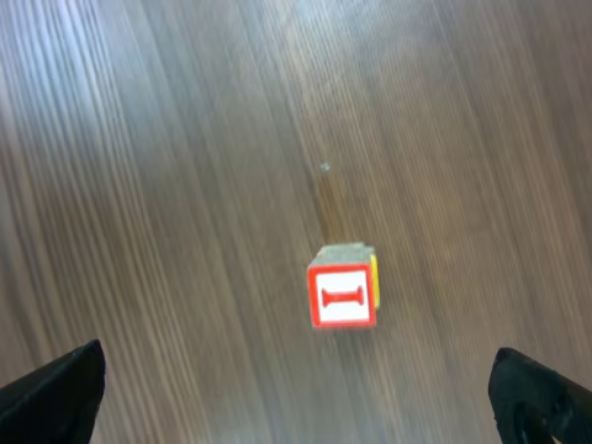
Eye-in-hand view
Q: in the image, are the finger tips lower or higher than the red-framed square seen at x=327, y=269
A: Lower
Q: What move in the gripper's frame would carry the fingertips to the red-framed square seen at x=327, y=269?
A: 0.5 in right, 1.0 in down and 3.4 in forward
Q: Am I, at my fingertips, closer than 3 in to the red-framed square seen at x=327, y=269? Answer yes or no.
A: No
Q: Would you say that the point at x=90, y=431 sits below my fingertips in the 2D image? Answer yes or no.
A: Yes
